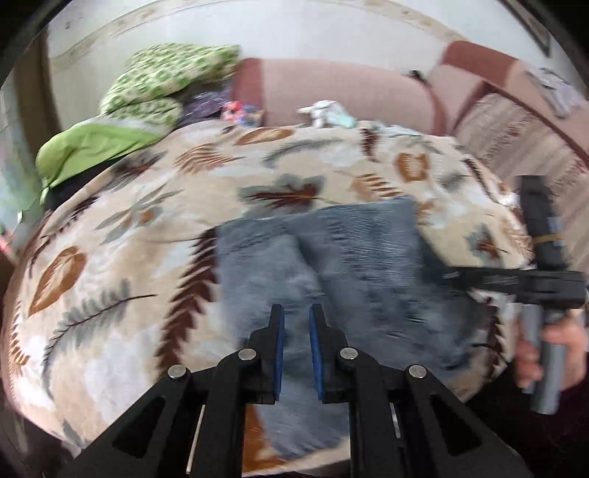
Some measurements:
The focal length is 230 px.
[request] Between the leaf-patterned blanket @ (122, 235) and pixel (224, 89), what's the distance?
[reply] 557 millimeters
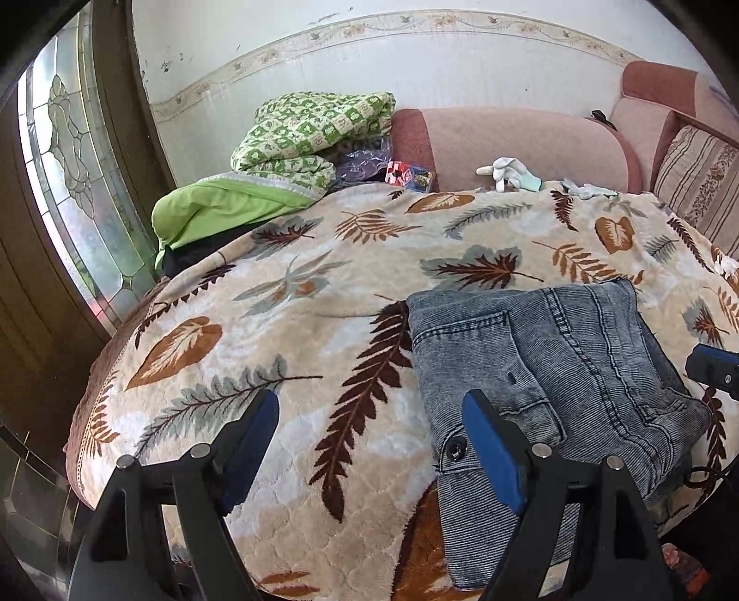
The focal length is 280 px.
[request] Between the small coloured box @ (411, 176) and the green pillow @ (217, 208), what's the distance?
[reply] 451 millimeters
